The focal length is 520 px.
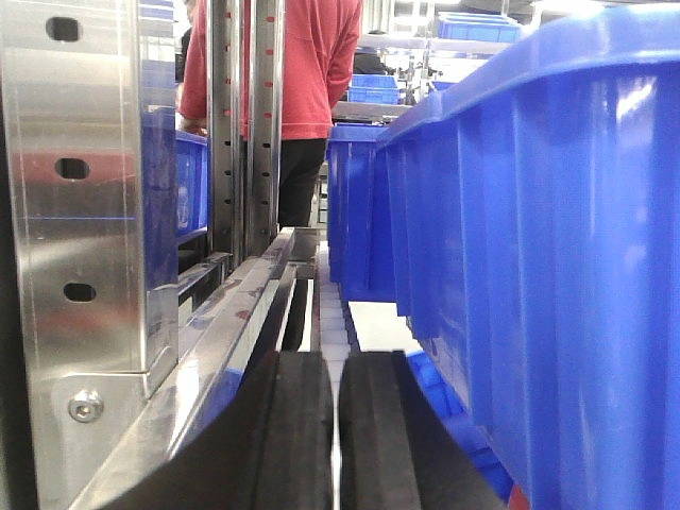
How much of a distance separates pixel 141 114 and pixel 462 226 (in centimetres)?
14.8

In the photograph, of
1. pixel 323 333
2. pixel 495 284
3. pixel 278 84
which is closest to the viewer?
pixel 495 284

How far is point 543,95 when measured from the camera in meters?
0.164

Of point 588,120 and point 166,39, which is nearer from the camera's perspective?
point 588,120

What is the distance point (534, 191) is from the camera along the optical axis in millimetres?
178

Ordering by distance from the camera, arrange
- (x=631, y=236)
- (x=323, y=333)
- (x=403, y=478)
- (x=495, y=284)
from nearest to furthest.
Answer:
(x=403, y=478) → (x=631, y=236) → (x=495, y=284) → (x=323, y=333)

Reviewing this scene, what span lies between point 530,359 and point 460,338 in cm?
8.9

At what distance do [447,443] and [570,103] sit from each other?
114mm

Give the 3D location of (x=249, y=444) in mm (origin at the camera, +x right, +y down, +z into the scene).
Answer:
(-11, 31, 76)

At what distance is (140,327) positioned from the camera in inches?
8.76

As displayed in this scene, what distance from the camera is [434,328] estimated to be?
0.337 m

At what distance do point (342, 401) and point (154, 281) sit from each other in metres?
0.156

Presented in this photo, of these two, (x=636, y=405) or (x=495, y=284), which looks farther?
(x=495, y=284)

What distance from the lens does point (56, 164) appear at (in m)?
0.202

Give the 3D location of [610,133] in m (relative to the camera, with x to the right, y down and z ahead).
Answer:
(0.077, -0.027, 0.143)

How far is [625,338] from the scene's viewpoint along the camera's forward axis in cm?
15.2

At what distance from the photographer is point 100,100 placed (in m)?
0.198

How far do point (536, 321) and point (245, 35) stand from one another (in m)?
0.758

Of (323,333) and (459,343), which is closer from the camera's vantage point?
(459,343)

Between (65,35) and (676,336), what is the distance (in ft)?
0.704

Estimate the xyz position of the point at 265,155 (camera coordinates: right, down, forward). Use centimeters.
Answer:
(-10.0, -12.5, 86.4)

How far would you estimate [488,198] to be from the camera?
22.0 cm

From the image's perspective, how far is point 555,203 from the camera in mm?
166
